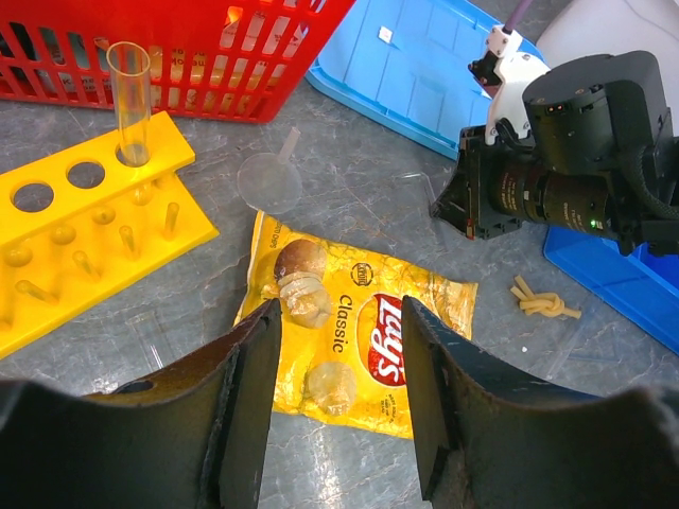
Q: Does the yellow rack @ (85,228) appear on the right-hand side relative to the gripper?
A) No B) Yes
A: A)
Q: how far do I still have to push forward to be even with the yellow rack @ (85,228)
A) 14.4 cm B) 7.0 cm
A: A)
